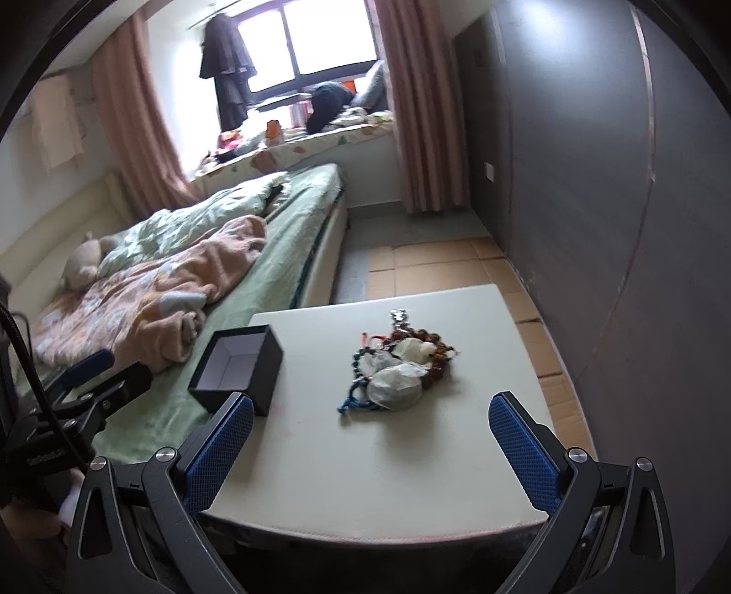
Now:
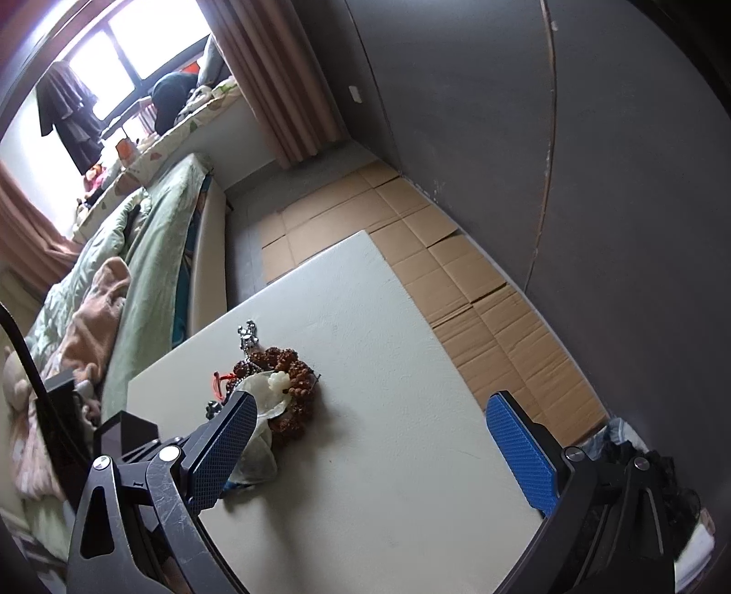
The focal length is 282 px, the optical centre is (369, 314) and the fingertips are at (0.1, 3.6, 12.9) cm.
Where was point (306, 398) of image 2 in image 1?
[444, 364]
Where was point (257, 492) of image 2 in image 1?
[380, 417]
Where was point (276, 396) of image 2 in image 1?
[422, 357]
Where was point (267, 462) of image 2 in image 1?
[412, 396]
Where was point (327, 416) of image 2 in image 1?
[451, 380]
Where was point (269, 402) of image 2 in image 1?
[417, 359]
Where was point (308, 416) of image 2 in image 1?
[438, 377]
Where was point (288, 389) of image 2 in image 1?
[434, 355]
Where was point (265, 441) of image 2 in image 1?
[420, 381]
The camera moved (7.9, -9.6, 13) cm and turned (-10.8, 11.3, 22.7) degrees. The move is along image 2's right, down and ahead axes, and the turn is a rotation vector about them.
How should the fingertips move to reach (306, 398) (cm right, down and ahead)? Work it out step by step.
Match in image 1: (444, 364)
Lens distortion: small
Corrected for the turn = (444, 364) rotated by (10.8, -11.3, -22.7) degrees = (390, 290)
Shift in y = 290 - 398 = -108 px
Pixels from centre = 290 - 314 = -24 px
Depth = (focal length × move down - pixels from centre × move ahead) / shift = (282 × (-9.6) - (-24) × 13) / (-108) = (-2707.2 - (-312)) / (-108) = -2395.2 / (-108) = 22.2 cm
Right of the camera ≈ -5.2 cm
Down from the camera ≈ 6.9 cm
Offset = (right, down, depth) - fingertips = (-5.2, 6.9, 22.2) - (0.1, 3.6, 12.9) = (-5.3, 3.3, 9.3) cm
Is that point where the fingertips would close? no
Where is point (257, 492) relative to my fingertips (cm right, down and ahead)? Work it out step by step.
Match in image 1: (380, 417)
Lens distortion: too large to triangulate
Depth ≈ 19.5 cm
Right of the camera ≈ -9.7 cm
Down from the camera ≈ 15.5 cm
Offset = (right, down, depth) - fingertips = (-9.7, 15.5, 19.5) - (0.1, 3.6, 12.9) = (-9.8, 11.9, 6.6) cm
Is that point where the fingertips would close? no
